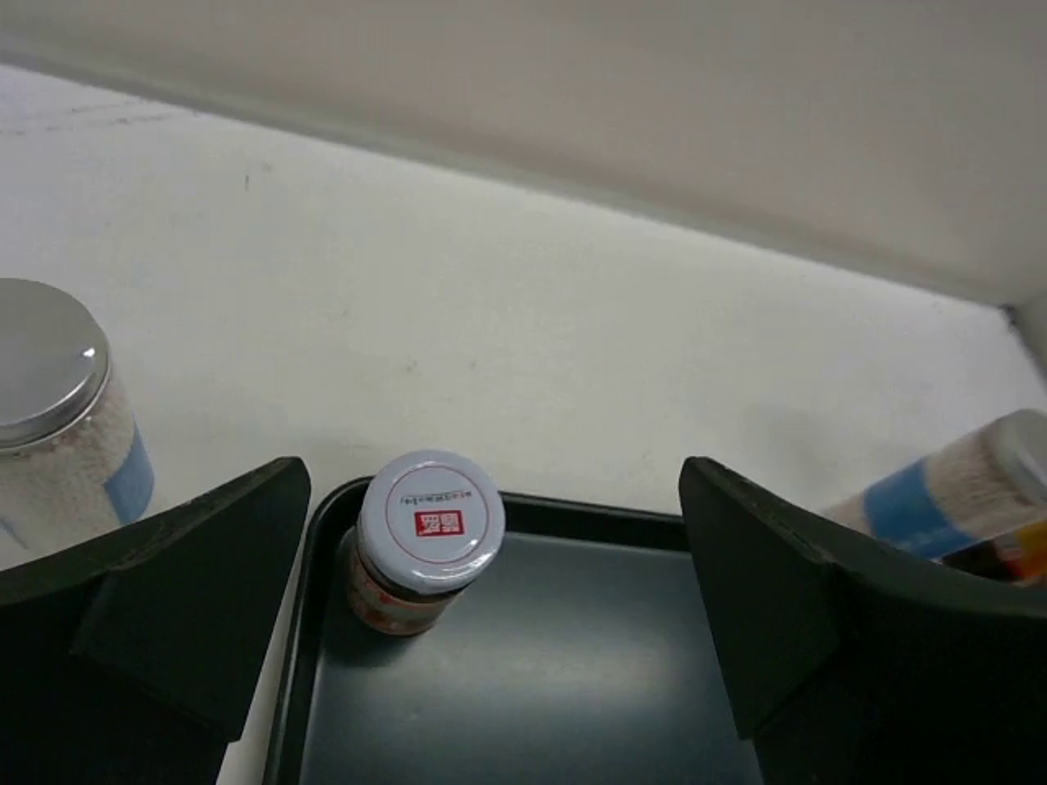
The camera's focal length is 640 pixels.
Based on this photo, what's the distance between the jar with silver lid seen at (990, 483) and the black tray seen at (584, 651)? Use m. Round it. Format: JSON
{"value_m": 0.25}
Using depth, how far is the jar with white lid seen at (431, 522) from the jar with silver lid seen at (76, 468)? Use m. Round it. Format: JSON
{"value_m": 0.13}
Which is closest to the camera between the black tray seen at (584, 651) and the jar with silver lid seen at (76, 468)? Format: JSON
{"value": "jar with silver lid"}
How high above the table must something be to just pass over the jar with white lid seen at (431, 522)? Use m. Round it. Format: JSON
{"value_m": 0.10}
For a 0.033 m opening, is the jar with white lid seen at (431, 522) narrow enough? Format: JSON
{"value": false}
